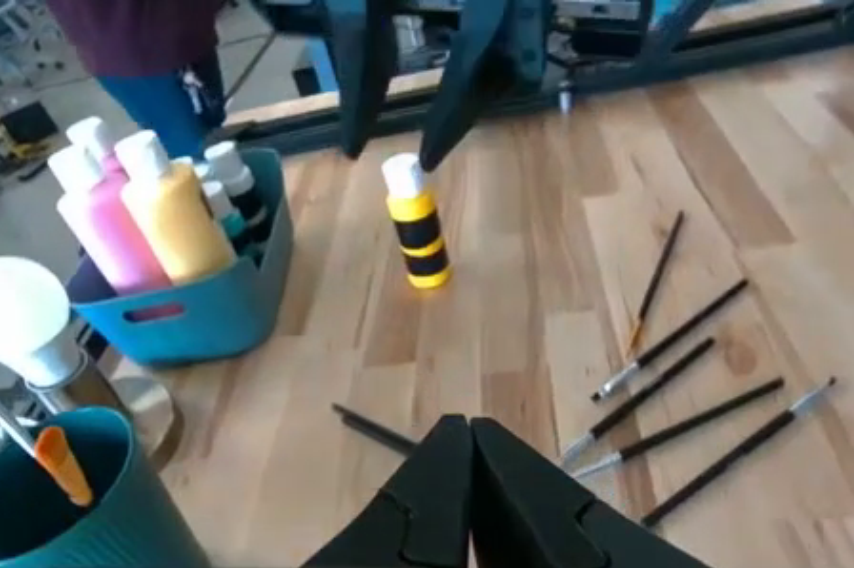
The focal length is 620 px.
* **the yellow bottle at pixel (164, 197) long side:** 3.8 inches
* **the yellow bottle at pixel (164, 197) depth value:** 15.5 inches
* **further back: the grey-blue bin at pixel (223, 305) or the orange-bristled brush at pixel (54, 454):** the grey-blue bin
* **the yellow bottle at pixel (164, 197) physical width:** 1.9 inches
